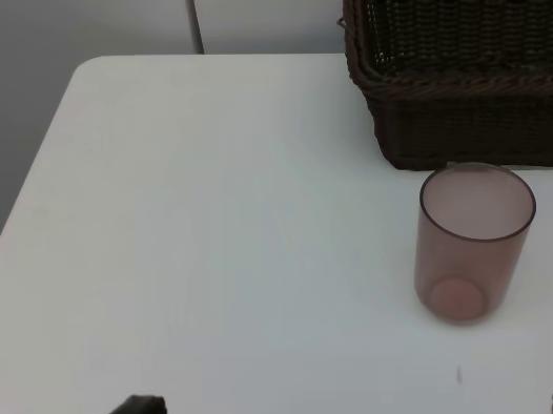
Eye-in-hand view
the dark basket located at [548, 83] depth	45.3 cm.
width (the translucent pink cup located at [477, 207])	6.4 cm.
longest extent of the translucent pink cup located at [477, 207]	10.3 cm.
